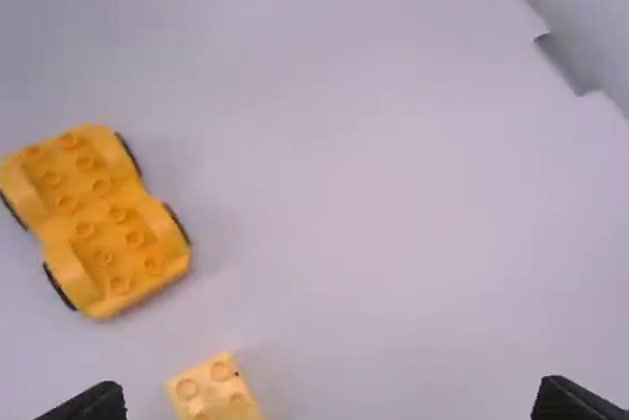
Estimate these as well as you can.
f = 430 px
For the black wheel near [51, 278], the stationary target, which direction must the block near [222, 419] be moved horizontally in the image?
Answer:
left
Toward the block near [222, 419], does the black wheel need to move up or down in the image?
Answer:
down
